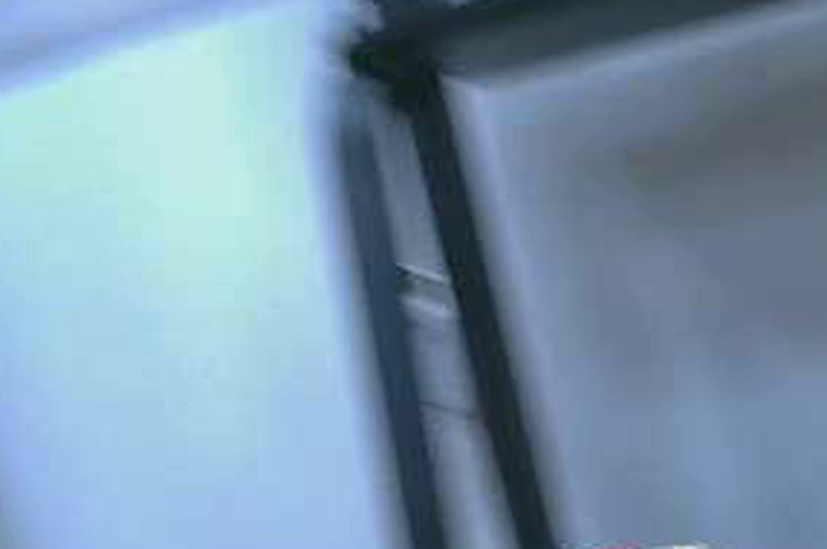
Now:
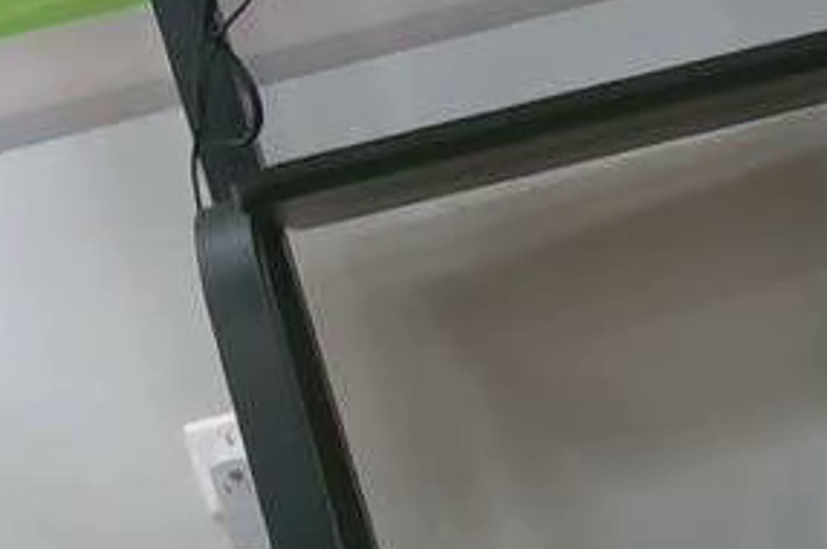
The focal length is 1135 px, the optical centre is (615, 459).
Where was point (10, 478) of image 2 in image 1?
[248, 317]
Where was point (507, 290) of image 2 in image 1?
[706, 154]
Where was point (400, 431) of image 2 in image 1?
[590, 300]
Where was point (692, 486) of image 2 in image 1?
out of view
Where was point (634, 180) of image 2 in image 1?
out of view
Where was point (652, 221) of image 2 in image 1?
out of view
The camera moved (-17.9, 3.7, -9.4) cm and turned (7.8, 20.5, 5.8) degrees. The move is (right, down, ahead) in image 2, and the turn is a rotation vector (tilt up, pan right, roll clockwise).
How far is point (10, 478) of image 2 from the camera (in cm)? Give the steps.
Same point in image 1: (248, 317)
Lens distortion: small
Without the rotation = (248, 317) rotated by (-7.8, -20.5, -5.8) degrees = (-288, 529)
Shift in x = -288 - 10 = -298 px
Pixels from centre = -288 - 615 = -903 px
Depth = (focal length · move right - pixels from centre · move ahead) / shift = (1135 · (-17.9) - (-903) · (-9.4)) / (-298) = (-20316.5 - 8488.2) / (-298) = -28804.7 / (-298) = 96.7 cm
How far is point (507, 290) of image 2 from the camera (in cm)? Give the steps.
Same point in image 1: (706, 154)
Lens distortion: small
Without the rotation = (706, 154) rotated by (-7.8, -20.5, -5.8) degrees = (270, 321)
Shift in x = 270 - 507 = -237 px
Pixels from centre = 270 - 615 = -345 px
Depth = (focal length · move right - pixels from centre · move ahead) / shift = (1135 · (-17.9) - (-345) · (-9.4)) / (-237) = (-20316.5 - 3243) / (-237) = -23559.5 / (-237) = 99.4 cm
